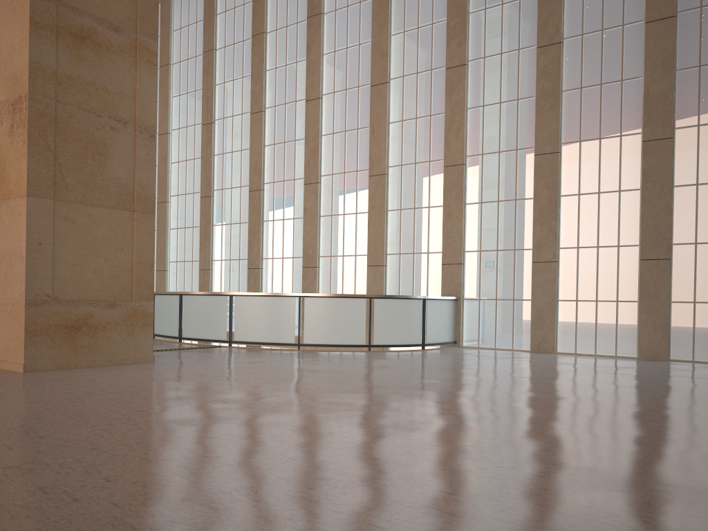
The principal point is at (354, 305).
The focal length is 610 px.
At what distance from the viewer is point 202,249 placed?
29.5 meters

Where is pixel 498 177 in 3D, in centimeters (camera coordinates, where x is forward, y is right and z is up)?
(2086, 494, 437)

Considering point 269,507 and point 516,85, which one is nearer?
point 269,507

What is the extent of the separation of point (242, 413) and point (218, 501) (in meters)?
3.63

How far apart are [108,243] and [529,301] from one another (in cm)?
1313

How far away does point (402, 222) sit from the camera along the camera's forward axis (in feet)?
75.9

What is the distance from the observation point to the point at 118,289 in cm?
1391

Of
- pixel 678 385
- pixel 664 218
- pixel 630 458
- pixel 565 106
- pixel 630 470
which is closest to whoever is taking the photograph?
pixel 630 470

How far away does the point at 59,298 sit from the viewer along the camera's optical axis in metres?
12.8

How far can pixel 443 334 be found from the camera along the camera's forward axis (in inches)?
821

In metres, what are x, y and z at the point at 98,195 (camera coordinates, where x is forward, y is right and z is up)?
(13.47, -5.62, 2.43)

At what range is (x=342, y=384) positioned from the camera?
11.4 metres

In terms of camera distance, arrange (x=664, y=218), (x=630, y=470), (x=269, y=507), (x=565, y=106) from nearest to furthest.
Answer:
(x=269, y=507) < (x=630, y=470) < (x=664, y=218) < (x=565, y=106)

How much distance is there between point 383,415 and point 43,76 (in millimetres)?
9954

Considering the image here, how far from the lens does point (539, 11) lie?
19940 millimetres

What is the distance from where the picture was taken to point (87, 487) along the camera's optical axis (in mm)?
4938

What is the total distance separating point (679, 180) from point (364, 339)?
33.7 ft

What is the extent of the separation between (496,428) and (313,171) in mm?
19569

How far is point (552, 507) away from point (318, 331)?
14432 millimetres

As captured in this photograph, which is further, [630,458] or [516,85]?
[516,85]

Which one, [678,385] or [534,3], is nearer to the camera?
[678,385]

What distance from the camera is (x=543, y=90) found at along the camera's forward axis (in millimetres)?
19852

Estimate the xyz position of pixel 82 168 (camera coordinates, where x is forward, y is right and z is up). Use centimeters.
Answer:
(1315, -583, 295)
